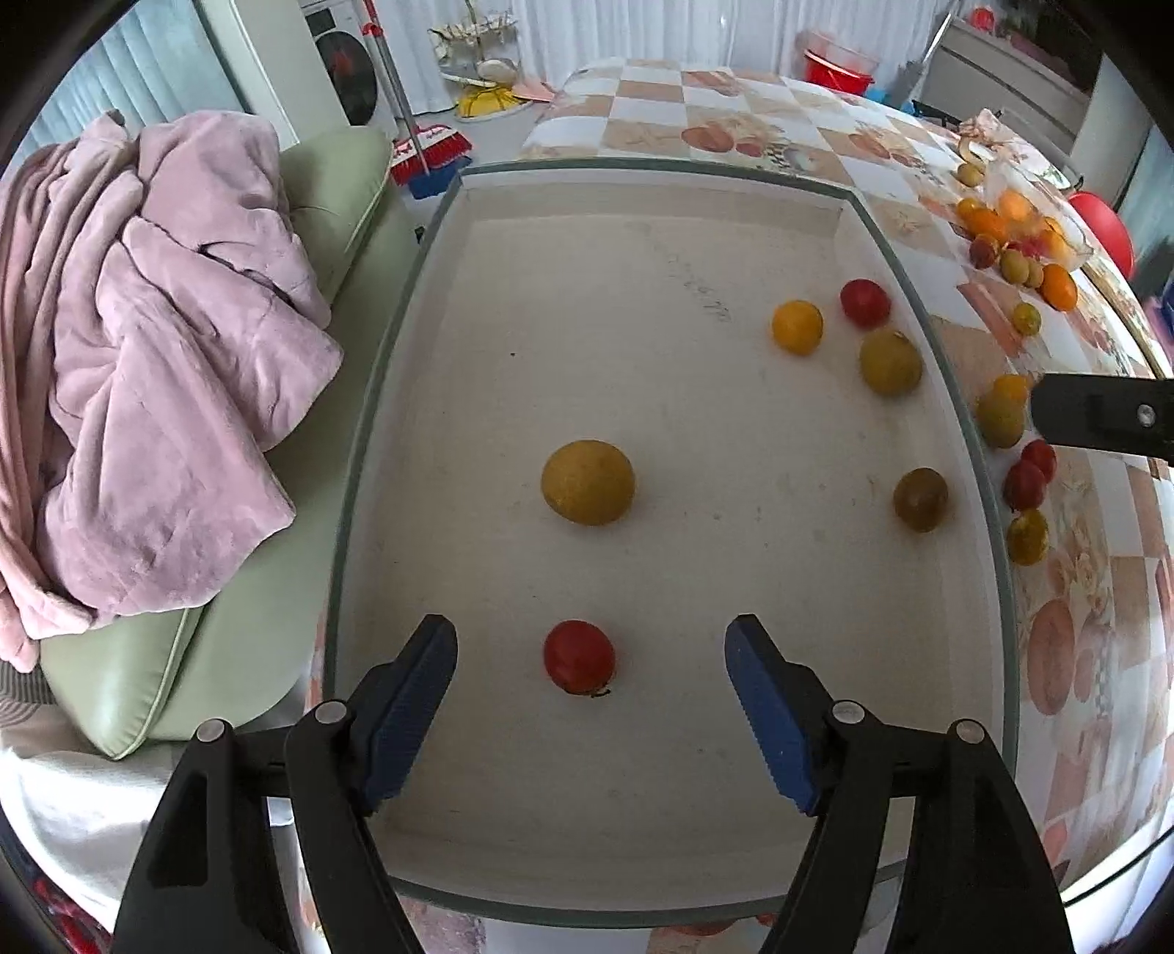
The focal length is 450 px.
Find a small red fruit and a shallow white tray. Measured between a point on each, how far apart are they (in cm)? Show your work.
Small red fruit: at (578, 655), depth ≈ 11.6 cm
Shallow white tray: at (661, 830), depth ≈ 11.1 cm
Offset in the image plane ≈ 6.4 cm
Depth offset = 11.6 - 11.1 = 0.5 cm
Straight-line distance = √(offset in the image plane² + depth offset²) = √(6.4² + 0.5²) = 6.4 cm
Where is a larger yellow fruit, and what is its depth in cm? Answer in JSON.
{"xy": [588, 483], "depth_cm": 12.6}
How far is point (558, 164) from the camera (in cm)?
17.7
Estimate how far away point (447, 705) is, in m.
0.127
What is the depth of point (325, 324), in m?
0.413
